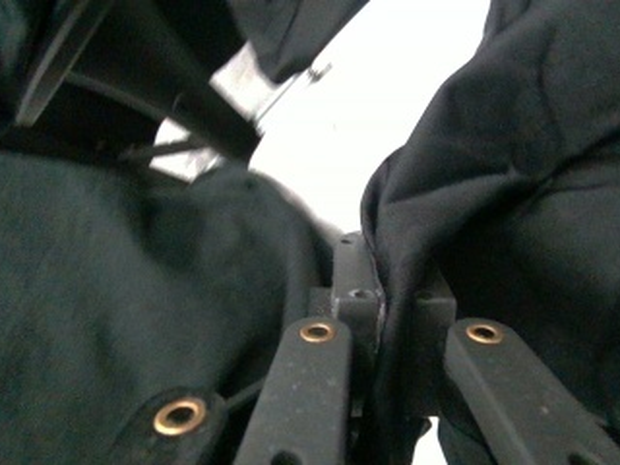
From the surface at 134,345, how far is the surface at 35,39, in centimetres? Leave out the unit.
31.5
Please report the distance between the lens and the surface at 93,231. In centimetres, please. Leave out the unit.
27.8
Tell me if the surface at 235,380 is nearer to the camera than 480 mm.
yes
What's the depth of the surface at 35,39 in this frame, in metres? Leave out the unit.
0.386
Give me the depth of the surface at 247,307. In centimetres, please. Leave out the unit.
24.7
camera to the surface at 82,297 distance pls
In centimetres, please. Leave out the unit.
25.3
